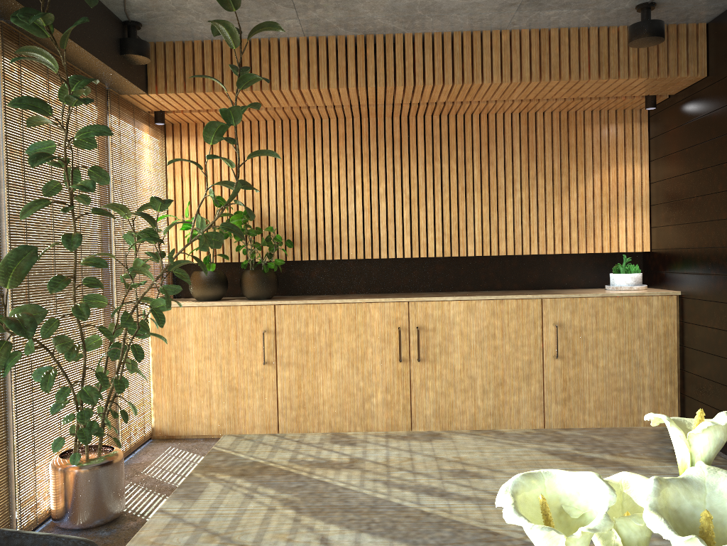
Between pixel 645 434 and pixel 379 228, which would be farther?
pixel 379 228

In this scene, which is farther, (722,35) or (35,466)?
(722,35)

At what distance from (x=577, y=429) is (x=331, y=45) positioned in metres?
3.85

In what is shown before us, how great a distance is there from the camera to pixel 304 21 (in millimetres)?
4905

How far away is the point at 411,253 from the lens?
21.6ft

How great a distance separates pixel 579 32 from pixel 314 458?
174 inches

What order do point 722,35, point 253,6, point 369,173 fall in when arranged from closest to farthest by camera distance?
point 253,6 → point 722,35 → point 369,173

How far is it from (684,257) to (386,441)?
4.31m

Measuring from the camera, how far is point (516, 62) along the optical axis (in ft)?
17.0

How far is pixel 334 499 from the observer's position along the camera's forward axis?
1.86 m

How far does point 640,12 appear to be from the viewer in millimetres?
4768

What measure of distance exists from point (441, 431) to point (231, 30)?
2.57 meters

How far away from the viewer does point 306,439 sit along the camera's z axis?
2.49m

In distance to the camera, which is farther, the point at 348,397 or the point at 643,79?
the point at 348,397

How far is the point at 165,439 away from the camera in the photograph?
588 centimetres

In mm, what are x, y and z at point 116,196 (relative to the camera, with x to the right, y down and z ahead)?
(-2042, -632, 5212)

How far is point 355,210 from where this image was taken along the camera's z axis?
21.6 ft

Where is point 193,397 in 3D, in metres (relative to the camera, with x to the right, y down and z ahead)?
(-1.58, 1.15, 5.86)

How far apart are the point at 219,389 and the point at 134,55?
2.96 meters

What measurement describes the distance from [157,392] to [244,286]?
126 cm

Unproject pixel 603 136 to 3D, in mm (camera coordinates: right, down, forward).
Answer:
(2403, -1363, 6313)

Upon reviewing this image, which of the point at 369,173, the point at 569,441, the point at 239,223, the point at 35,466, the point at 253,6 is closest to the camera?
the point at 569,441

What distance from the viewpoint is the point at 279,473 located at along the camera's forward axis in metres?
2.10
